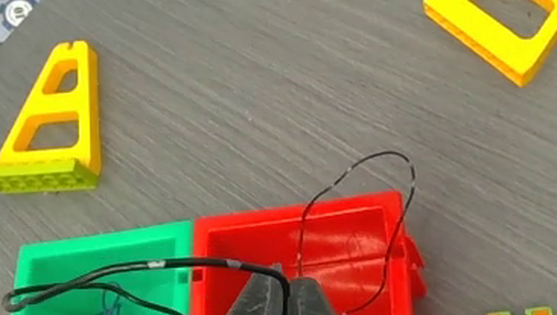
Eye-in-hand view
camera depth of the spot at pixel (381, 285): 38.5 centimetres.
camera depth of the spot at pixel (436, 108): 45.0 centimetres.
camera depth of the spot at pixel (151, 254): 39.8 centimetres.
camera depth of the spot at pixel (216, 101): 51.9 centimetres.
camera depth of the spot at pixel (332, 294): 39.4 centimetres.
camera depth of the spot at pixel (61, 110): 55.0 centimetres.
